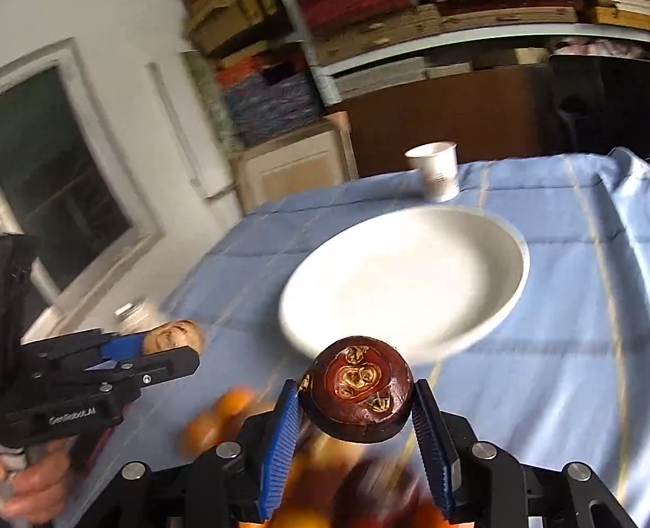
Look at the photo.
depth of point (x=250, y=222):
29.1 inches.
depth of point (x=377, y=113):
49.8 inches.
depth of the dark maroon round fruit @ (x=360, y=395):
4.1 inches.
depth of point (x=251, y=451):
2.9 inches.
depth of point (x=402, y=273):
14.3 inches.
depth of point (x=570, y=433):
5.9 inches.
